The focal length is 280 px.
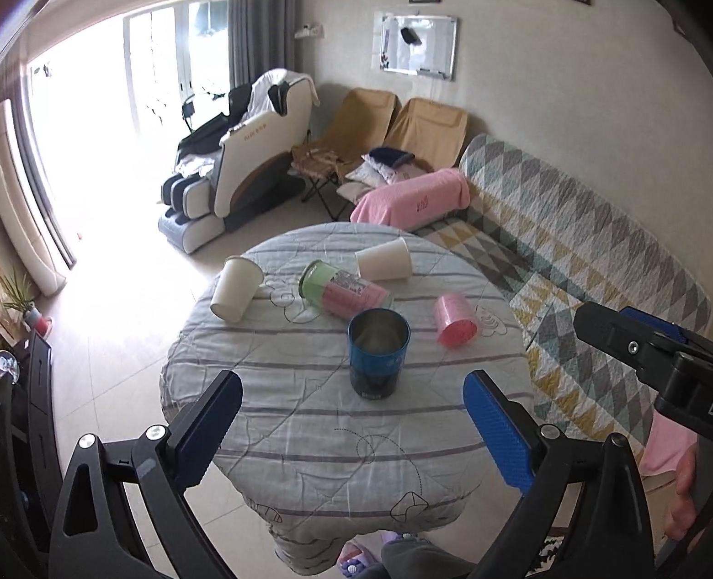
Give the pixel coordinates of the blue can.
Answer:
(379,353)

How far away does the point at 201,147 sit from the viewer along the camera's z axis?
5.590ft

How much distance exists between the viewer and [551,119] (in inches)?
37.07

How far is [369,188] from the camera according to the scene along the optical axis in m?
1.500

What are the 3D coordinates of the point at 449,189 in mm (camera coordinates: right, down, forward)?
(447, -478, 1236)

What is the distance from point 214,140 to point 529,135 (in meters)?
2.133

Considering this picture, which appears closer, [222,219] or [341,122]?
[222,219]

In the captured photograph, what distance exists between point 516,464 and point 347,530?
0.937ft

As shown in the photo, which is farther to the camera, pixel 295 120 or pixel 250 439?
pixel 295 120

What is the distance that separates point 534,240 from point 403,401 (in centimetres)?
115.9

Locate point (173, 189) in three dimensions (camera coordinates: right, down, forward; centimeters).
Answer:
(-120.9, -66.7, 149.8)

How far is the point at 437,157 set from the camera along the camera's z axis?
4.822 feet

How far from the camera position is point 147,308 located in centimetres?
131.8

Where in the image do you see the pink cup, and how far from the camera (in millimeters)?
(455, 319), 374 millimeters

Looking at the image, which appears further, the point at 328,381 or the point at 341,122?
the point at 341,122

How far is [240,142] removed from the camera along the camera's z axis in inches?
56.73

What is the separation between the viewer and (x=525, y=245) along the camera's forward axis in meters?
1.161

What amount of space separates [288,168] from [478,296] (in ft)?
6.276

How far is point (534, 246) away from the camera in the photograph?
1.126 metres
